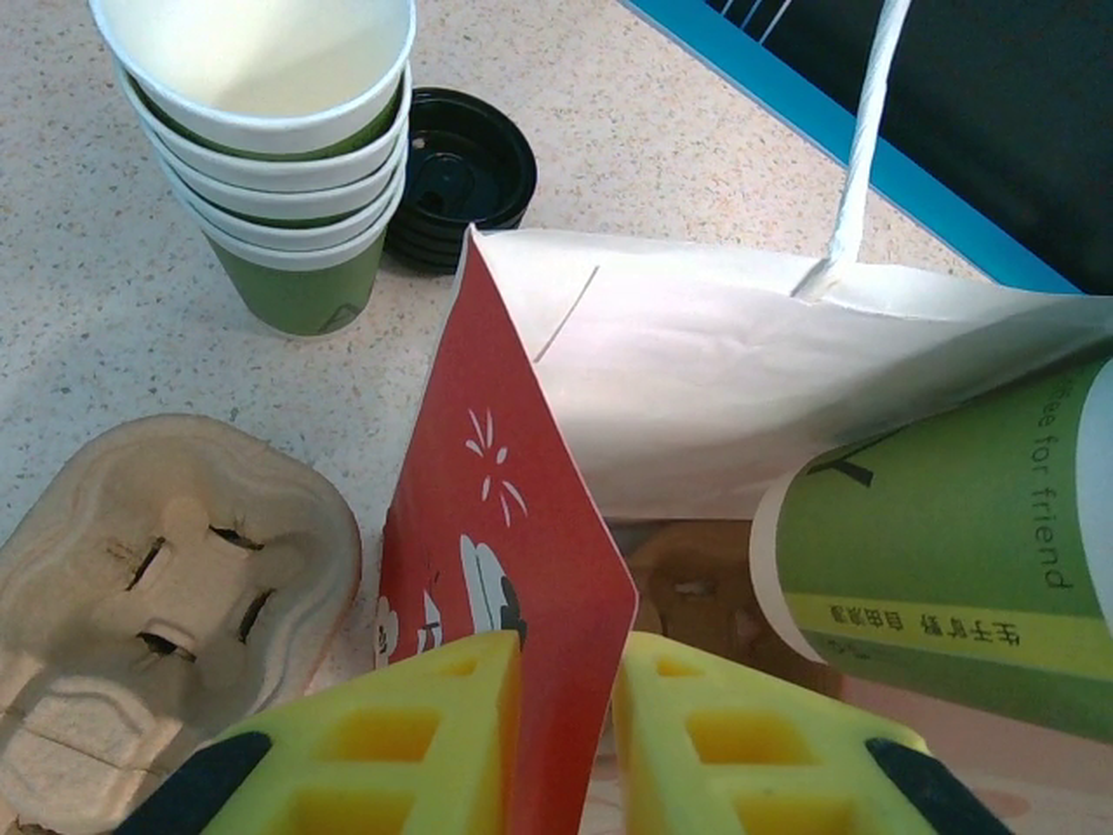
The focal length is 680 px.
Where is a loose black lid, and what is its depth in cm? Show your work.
Position in the image: (461, 174)
Edges: (450, 272), (482, 101)
Apparent size = √((482 − 450)² + (272 − 101)²) = 174 px
Physical size ≈ 9.4 cm
Depth = focal length × physical size ÷ apparent size = 680 × 9.4 ÷ 174 = 36.7 cm
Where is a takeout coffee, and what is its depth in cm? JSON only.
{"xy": [948, 557], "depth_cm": 13.6}
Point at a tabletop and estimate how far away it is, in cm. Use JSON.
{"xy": [105, 348], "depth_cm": 32.3}
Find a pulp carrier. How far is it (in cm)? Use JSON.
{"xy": [157, 592], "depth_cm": 25.4}
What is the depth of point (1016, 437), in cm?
12.9
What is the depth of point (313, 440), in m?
0.336
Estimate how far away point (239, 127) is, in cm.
18.4
